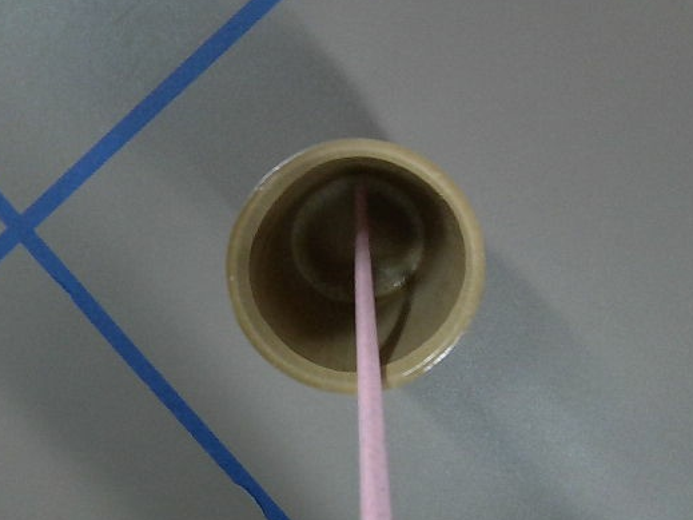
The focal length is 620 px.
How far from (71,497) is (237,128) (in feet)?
0.738

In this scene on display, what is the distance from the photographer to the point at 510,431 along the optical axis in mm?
332

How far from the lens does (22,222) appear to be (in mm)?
323

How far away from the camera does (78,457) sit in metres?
0.337

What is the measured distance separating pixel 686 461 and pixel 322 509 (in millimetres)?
197

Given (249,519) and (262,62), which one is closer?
(262,62)

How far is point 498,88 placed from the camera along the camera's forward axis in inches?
12.33

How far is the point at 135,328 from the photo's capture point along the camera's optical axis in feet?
1.078

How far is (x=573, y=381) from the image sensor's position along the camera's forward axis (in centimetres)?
32.8

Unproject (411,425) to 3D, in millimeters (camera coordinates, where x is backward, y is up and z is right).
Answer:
(-332, -89, 35)

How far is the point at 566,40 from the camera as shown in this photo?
0.310 metres

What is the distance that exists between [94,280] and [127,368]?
51mm

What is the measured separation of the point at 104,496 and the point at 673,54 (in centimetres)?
37.8

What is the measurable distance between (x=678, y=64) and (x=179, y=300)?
0.279 meters

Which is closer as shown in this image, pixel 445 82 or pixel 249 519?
pixel 445 82

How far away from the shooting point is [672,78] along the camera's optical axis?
0.311 meters

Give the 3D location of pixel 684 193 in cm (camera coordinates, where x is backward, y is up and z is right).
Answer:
(-31.7, 3.4, 17.0)

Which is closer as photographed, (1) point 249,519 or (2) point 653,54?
(2) point 653,54

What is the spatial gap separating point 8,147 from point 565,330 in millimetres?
306

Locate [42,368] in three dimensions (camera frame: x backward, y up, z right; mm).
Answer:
(-331, -59, -167)

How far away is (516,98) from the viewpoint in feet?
1.028
